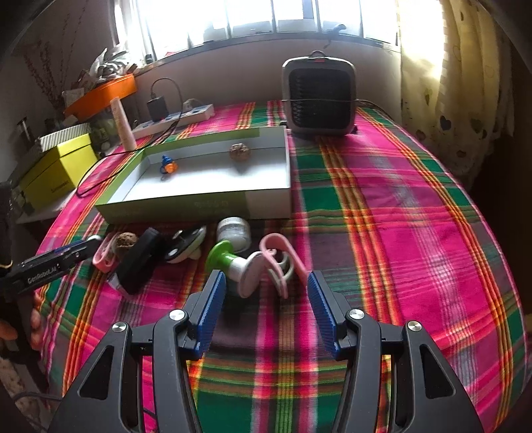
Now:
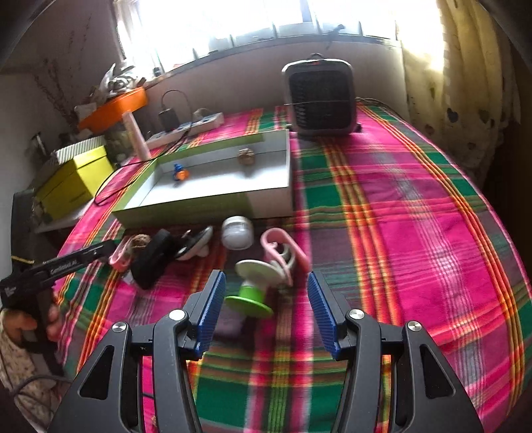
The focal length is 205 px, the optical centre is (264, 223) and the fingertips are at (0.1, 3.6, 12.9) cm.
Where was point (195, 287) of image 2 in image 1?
[187, 292]
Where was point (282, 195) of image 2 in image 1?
[281, 196]
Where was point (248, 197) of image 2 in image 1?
[246, 196]
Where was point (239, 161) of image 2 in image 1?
[231, 156]
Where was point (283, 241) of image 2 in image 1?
[282, 249]
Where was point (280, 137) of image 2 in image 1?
[276, 134]
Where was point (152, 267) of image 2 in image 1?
[140, 270]
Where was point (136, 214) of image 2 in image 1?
[120, 209]
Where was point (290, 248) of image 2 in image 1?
[289, 256]
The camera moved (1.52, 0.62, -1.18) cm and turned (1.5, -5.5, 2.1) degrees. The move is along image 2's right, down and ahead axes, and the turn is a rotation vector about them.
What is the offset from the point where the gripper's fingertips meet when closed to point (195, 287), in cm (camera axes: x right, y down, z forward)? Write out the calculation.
In image 1: (187, 292)
Lens distortion: small
With the camera's turn undone = (187, 292) rotated by (-1.5, 5.5, -2.1) degrees = (211, 298)
Shift in x = 211 - 195 = 16 px
Pixels from centre = 211 - 264 = -53 px
Depth = (focal length * move right - pixels from centre * move ahead) / shift = (205 * 1.52 - (-53) * (-1.18)) / 16 = (311.6 - 62.54) / 16 = 249.06 / 16 = 15.6 cm
Right of the camera: about -5.7 cm
Down from the camera: about 5.2 cm
Offset = (right, down, depth) - fingertips = (-5.7, 5.2, 15.6) - (0.1, 3.6, 12.9) = (-5.8, 1.6, 2.7) cm
Between the fingers? no
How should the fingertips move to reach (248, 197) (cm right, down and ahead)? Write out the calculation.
In image 1: (246, 196)
Lens distortion: small
With the camera's turn undone = (246, 196) rotated by (-1.5, 5.5, -2.1) degrees = (265, 202)
Shift in x = 265 - 248 = 17 px
Pixels from centre = 265 - 264 = 1 px
Depth = (focal length * move right - pixels from centre * move ahead) / shift = (205 * 1.52 - 1 * (-1.18)) / 17 = (311.6 - (-1.18)) / 17 = 312.78 / 17 = 18.4 cm
Right of the camera = (x - centre x) * depth / focal length = (248 - 264) * 18.4 / 205 = -1.4 cm
Down from the camera = (y - centre y) * depth / focal length = (197 - 223) * 18.4 / 205 = -2.3 cm
Offset = (right, down, depth) - fingertips = (-1.4, -2.3, 18.4) - (0.1, 3.6, 12.9) = (-1.5, -5.9, 5.5) cm
Between the fingers? no
